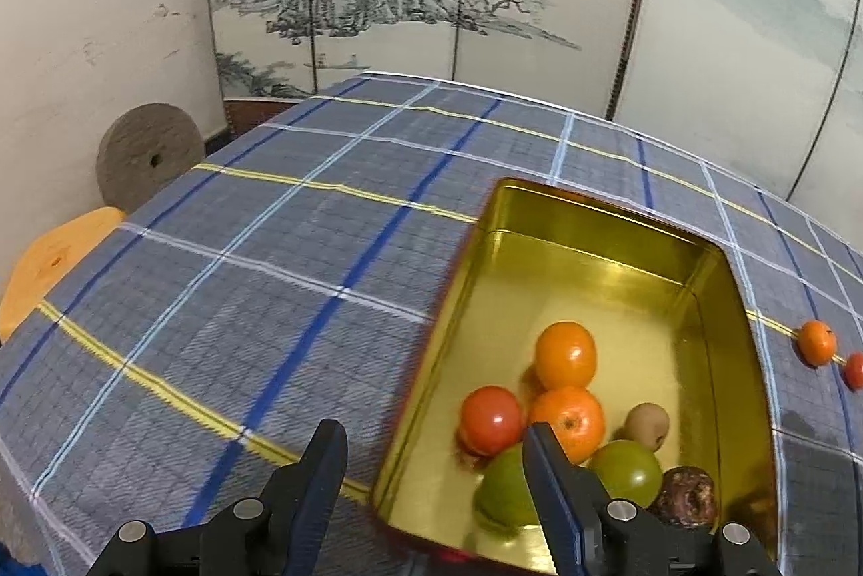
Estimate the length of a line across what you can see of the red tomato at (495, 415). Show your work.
Actual span ≈ 3.0 cm
Edges: (459, 438), (518, 402)
Span in the image = √((518 − 459)² + (438 − 402)²) = 69 px
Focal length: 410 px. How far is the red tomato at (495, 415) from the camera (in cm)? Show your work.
Distance = focal length × actual span / span in the image = 410 × 3.0 / 69 = 17.8 cm
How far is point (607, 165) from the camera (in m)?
0.401
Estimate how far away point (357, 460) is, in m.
0.182
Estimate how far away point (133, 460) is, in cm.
16.5
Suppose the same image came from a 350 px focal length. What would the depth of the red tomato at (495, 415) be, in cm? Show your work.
Distance = focal length × actual span / span in the image = 350 × 3.0 / 69 = 15.2 cm
